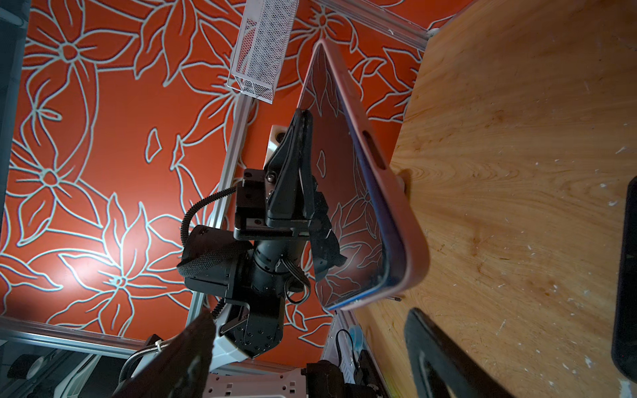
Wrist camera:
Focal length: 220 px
* **hand-cam up/down offset from the gripper's centerline to the case located at (409, 241) (centimetres; positive means down):** -3.9
* **delta to the phone located at (352, 207) (gripper frame) (centimetres; use signs: + is right and down and forward):** [1.8, -3.5, 3.1]
* **lateral correction for the case located at (409, 241):** right
